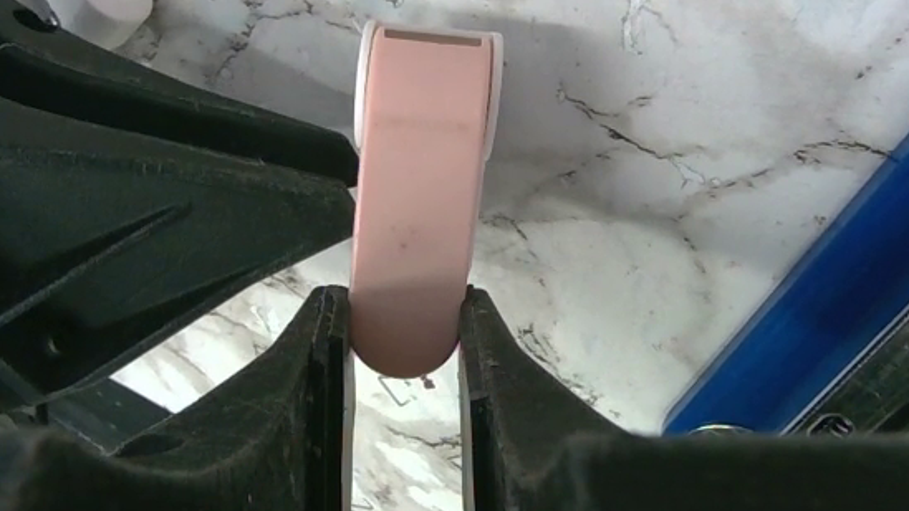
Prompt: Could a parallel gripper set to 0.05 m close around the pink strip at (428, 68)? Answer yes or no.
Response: yes

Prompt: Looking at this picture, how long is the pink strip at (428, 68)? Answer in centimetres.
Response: 6.4 cm

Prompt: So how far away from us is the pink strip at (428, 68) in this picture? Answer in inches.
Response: 5.0 in

